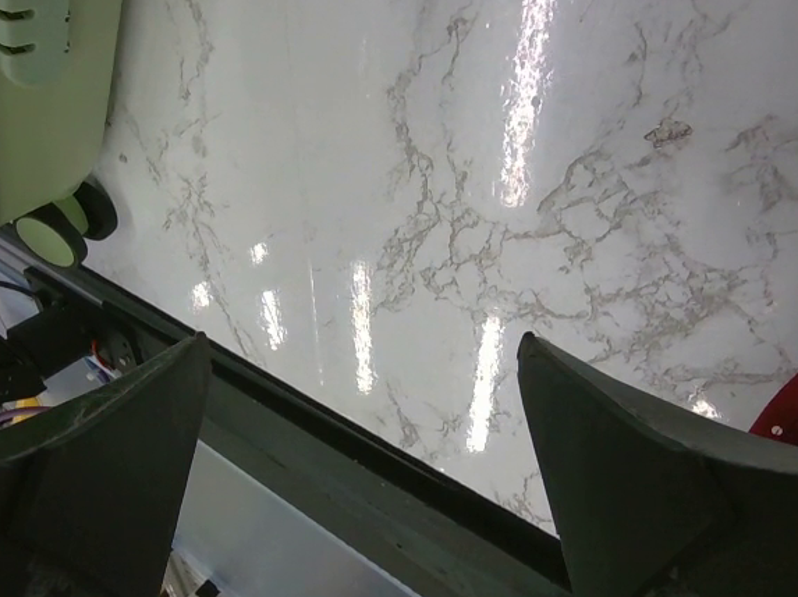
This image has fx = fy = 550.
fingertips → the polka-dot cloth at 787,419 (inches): 5
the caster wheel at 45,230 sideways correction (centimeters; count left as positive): 23
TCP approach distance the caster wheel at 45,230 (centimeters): 19
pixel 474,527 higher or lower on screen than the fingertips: lower
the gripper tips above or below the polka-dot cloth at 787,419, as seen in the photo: above
